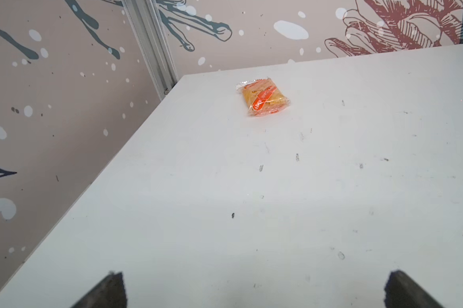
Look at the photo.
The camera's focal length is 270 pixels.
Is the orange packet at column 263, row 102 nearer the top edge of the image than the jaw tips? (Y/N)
Y
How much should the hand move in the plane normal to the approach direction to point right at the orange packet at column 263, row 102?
1.7 centimeters right, 4.0 centimeters down
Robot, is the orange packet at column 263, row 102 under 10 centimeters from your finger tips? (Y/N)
N
